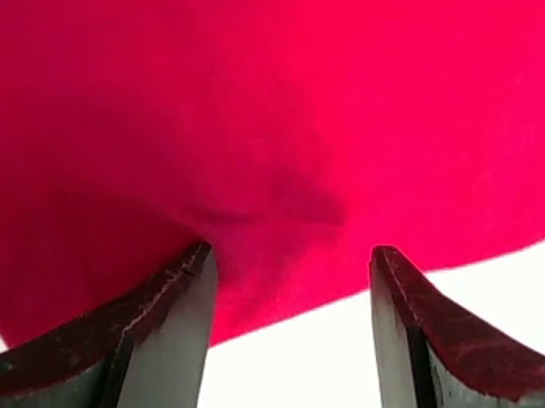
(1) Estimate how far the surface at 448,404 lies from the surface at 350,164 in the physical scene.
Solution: Best guess: 0.088 metres.
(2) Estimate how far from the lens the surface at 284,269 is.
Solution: 0.159 metres or so.
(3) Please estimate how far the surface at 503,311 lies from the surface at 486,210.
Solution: About 0.078 metres apart.
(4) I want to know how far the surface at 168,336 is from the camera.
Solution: 0.111 metres.
